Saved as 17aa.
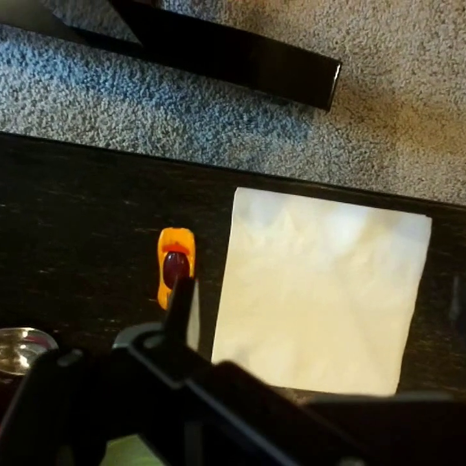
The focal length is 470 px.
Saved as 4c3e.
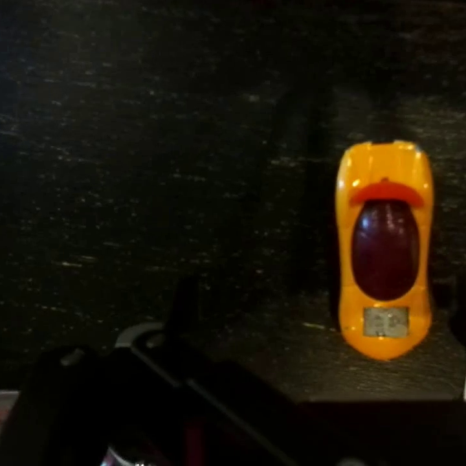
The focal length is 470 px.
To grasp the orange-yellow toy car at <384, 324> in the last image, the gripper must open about 2.8 cm.
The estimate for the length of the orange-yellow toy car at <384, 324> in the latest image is 6.9 cm.
